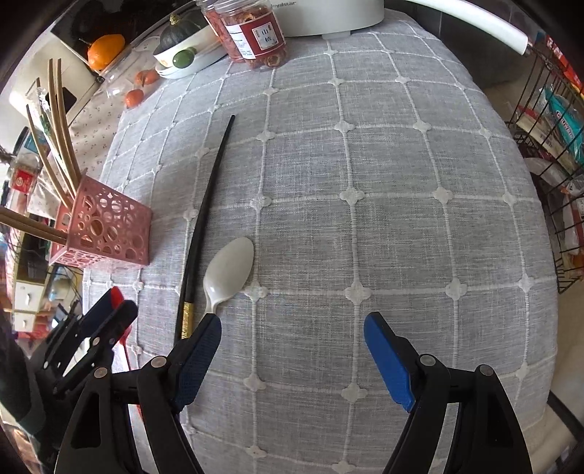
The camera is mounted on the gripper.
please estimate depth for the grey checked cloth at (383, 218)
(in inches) About 5.8 inches
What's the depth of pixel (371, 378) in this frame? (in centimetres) About 12.8 centimetres
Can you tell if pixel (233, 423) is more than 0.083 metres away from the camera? Yes
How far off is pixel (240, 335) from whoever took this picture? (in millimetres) About 158 millimetres
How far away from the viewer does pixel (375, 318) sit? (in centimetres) About 10.1 centimetres
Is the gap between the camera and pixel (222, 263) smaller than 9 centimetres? No
